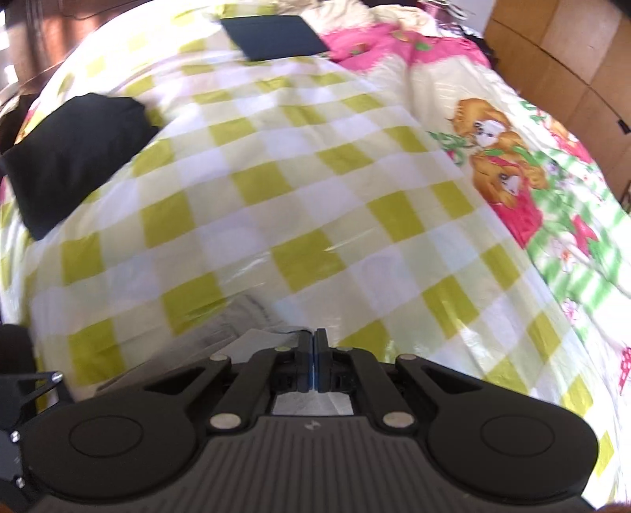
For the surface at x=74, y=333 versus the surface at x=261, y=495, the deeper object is the surface at x=74, y=333.
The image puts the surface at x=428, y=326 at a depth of 25 cm.
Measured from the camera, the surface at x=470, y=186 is 37 cm away.
